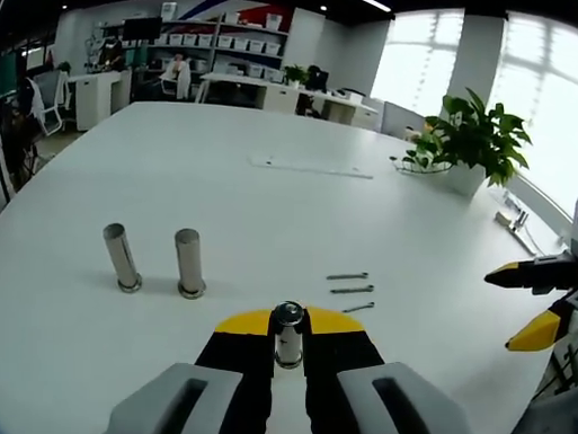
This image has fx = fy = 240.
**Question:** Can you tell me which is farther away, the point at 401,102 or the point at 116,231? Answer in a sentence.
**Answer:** The point at 401,102 is further.

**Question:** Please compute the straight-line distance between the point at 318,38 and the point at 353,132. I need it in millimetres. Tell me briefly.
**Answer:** Just about 4642 mm.

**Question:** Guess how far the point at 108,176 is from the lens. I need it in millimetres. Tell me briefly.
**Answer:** Estimated at 307 mm.

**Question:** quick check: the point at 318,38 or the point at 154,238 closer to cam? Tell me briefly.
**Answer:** Going with the point at 154,238.

